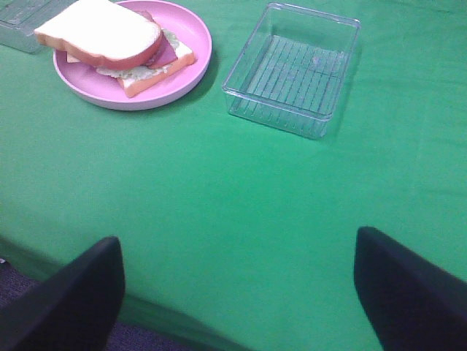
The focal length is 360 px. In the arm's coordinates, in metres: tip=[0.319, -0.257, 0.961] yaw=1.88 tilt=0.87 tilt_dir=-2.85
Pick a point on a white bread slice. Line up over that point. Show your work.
White bread slice: at (99, 32)
Spot straight below the gripper: (222, 326)
Error right in the picture ≈ -0.156 m
Error up in the picture ≈ 0.335 m
Picture right, in the arm's axes = (cos(yaw), sin(yaw)) = (cos(1.88), sin(1.88)) = (-0.304, 0.953)
Picture up, in the arm's axes = (-sin(yaw), cos(yaw)) = (-0.953, -0.304)
Move = error right × picture right + error up × picture up = -0.156 × (-0.304, 0.953) + 0.335 × (-0.953, -0.304) = (-0.272, -0.251) m
New position = tip + move = (0.319, -0.257) + (-0.272, -0.251) = (0.047, -0.508) m
Distance to move = √((-0.272)² + (-0.251)²) = 0.370 m
Lined up already (within 0.02 m)? 0.370 ≥ 0.02, so no
